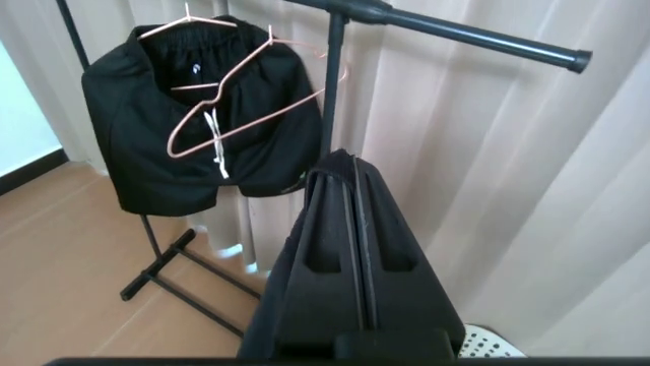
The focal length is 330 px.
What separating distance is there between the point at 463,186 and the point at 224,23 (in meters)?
0.59

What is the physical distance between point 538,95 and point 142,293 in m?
1.52

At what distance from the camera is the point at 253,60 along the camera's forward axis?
687 mm

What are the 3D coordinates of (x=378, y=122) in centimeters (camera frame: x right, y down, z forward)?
(11.9, -13.8, 75.5)

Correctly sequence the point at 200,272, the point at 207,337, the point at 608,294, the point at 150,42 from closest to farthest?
the point at 150,42, the point at 608,294, the point at 207,337, the point at 200,272

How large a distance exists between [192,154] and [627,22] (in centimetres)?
78.3

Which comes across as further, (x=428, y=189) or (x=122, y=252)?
(x=122, y=252)

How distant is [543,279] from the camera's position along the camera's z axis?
0.79 meters

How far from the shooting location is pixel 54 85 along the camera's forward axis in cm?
153.0

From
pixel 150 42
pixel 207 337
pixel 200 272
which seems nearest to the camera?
pixel 150 42

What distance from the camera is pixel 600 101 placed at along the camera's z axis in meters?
0.52

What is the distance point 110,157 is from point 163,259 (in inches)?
35.09

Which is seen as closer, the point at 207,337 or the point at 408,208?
the point at 408,208

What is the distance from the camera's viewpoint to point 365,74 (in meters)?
0.72

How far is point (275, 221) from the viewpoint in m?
1.23

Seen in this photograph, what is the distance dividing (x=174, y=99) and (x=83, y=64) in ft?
1.41

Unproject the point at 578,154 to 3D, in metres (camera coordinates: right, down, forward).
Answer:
(0.446, -0.052, 0.584)

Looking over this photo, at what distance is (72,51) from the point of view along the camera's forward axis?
1.27 metres

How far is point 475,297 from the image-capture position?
36.79 inches

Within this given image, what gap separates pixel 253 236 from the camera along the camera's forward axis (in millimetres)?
1294

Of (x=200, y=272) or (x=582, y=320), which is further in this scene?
(x=200, y=272)

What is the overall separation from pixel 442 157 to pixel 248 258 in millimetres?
1012

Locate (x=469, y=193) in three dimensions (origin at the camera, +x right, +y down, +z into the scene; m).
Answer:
(0.319, 0.023, 0.737)
